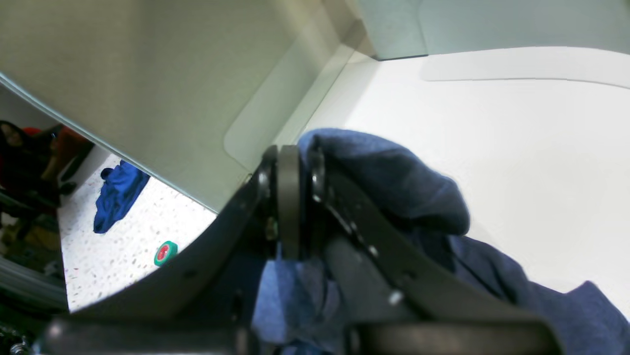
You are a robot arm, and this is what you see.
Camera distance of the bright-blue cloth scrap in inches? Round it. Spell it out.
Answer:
thirty inches
